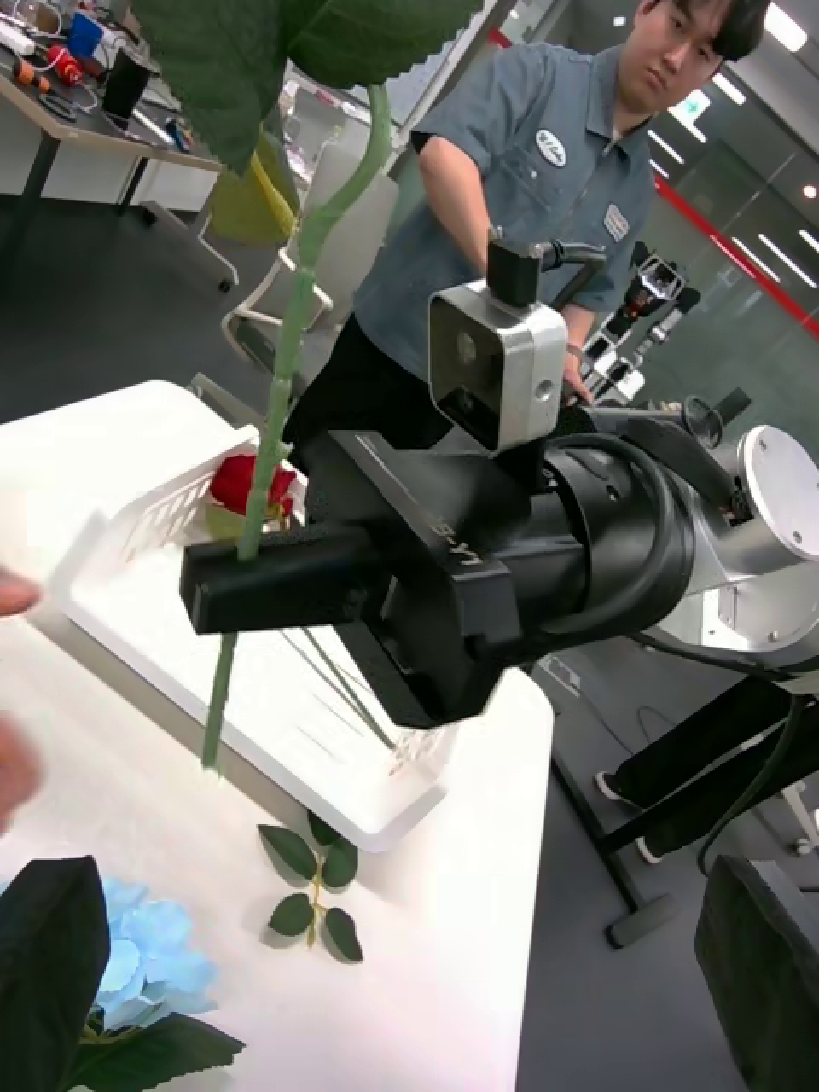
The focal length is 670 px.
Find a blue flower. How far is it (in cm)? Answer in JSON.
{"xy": [149, 968], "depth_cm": 34.6}
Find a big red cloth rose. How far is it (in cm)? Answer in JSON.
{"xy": [234, 480], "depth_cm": 66.9}
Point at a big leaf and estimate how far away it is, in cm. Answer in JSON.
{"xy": [169, 1048], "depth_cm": 36.3}
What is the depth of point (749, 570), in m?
0.302
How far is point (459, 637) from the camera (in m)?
0.194
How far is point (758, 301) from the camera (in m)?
3.683
